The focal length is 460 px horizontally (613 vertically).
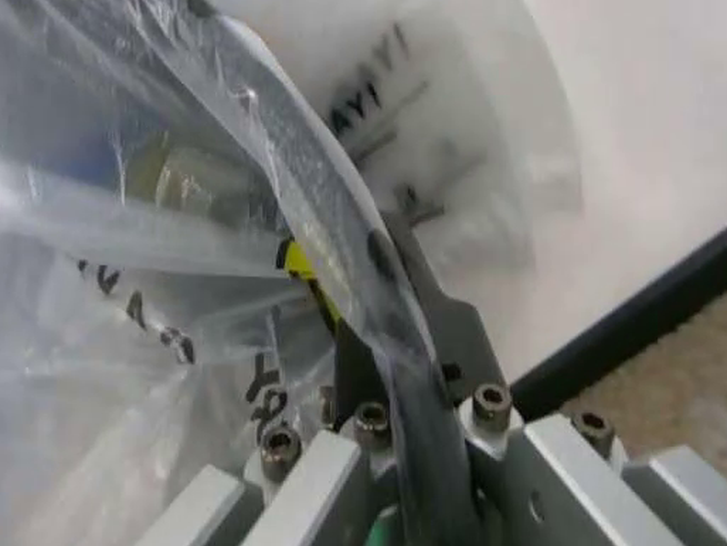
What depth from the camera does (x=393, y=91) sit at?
0.779 feet

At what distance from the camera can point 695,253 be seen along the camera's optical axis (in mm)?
396

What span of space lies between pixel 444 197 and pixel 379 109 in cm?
5.6

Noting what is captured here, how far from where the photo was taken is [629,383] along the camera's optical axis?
1.386ft

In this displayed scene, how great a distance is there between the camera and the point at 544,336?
1.370 feet

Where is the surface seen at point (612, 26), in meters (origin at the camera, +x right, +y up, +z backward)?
(0.162, 0.120, -0.304)

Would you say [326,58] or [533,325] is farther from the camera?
[533,325]

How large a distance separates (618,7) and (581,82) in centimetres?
3.8

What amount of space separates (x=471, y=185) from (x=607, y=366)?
0.26 metres

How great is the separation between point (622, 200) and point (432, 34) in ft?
0.74

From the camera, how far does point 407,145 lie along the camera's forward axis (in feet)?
0.83

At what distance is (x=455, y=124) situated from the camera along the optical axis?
243 millimetres

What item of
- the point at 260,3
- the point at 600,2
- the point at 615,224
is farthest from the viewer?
the point at 615,224

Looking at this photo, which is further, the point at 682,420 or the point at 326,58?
the point at 682,420

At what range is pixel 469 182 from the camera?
26.2 cm

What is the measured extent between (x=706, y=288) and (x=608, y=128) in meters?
0.17

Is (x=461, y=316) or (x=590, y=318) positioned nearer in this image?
(x=461, y=316)

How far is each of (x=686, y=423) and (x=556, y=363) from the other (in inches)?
4.13

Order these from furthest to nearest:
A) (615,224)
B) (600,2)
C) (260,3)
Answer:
(615,224) > (600,2) > (260,3)

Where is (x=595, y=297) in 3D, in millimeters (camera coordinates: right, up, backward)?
(204, -16, -404)

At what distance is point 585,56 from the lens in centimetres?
31.0

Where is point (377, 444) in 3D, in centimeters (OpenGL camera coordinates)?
(0.3, -2.6, -9.1)

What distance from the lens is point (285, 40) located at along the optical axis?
0.23 metres
